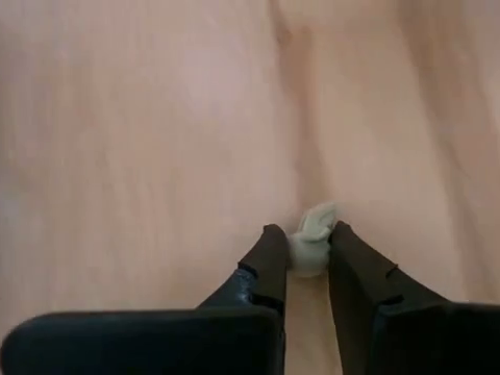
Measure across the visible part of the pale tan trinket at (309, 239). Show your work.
Actual span: about 2.2 cm
Edge pixels: (302, 276), (317, 206)
Apparent span = sqrt((317 - 302)^2 + (276 - 206)^2) = 72 px
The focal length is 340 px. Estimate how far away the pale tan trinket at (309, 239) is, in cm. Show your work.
Distance from the camera = focal length * actual span / apparent span = 340 * 2.2 / 72 = 10.4 cm
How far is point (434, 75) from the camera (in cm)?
11.6
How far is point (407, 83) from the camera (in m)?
0.12
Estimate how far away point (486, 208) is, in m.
0.10
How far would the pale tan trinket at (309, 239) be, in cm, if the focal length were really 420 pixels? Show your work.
Distance from the camera = focal length * actual span / apparent span = 420 * 2.2 / 72 = 12.8 cm
